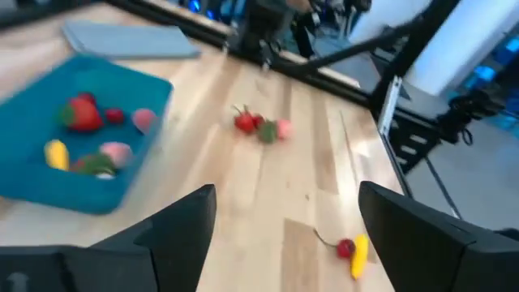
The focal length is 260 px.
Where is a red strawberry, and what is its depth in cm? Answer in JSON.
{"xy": [82, 118], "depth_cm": 30.9}
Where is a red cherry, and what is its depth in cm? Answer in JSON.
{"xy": [345, 247], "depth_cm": 32.2}
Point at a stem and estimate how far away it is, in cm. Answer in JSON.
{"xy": [327, 243], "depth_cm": 33.6}
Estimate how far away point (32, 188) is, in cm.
23.0
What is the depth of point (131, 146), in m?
0.337
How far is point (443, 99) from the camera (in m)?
4.244
